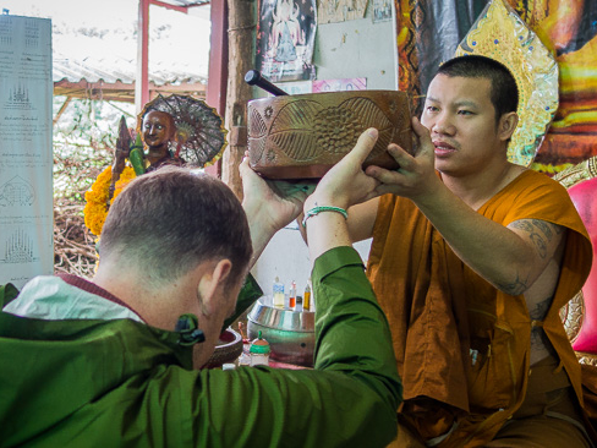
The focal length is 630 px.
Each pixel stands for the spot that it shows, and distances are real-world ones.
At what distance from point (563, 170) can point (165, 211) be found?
2.37 metres

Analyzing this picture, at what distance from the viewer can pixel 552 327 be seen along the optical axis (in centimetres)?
185

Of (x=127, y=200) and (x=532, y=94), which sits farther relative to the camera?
(x=532, y=94)

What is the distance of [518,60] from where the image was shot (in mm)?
2989

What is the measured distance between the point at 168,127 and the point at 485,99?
1789mm

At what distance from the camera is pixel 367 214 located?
6.51 ft

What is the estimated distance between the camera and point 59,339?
0.87 m

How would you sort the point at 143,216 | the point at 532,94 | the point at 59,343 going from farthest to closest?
the point at 532,94 → the point at 143,216 → the point at 59,343

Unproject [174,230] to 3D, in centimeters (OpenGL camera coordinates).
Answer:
(-20, -1, -100)

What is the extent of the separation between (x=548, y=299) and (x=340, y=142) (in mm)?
950

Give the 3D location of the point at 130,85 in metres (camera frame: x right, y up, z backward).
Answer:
(-1.84, 1.52, -6.92)

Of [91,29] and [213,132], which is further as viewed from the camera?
[91,29]

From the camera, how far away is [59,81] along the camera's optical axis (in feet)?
22.2

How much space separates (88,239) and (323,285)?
6267 mm

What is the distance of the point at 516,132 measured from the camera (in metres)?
3.01

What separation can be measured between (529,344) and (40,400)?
133cm

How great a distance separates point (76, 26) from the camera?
6.85 meters

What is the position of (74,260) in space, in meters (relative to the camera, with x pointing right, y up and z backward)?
(-2.49, -0.40, -7.00)

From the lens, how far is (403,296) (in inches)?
72.6

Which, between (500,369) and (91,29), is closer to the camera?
(500,369)

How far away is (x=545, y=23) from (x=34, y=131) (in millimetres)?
2310

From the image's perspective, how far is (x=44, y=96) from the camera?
255cm

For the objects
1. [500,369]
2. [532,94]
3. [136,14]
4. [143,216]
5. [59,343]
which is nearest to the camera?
[59,343]
